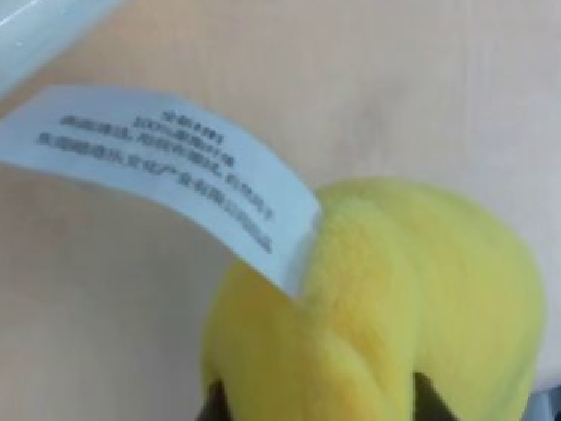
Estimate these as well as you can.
I need to know: is pixel <23, 220> over 500mm from the camera?
[A] No
[B] Yes
[A] No

how far away is pixel <390, 142> from pixel <399, 359>
[A] 906mm
[B] 420mm
[C] 194mm
[B] 420mm

Which is nearer to the camera, would you say: pixel <84, 412> or pixel <361, 400>?
[A] pixel <361, 400>
[B] pixel <84, 412>
[A] pixel <361, 400>

Along the viewing direction, how far away is pixel <355, 393>?
[A] 93mm
[B] 54mm
[C] 162mm
[A] 93mm

What's the camera depth reading for pixel <399, 359>?
[A] 50mm
[B] 103mm
[B] 103mm

How far is pixel <390, 142> from me, looking through this camera?
[A] 786mm
[B] 516mm
[C] 339mm
[B] 516mm

How far is pixel <361, 400> away from pixel <355, 393>?
1mm

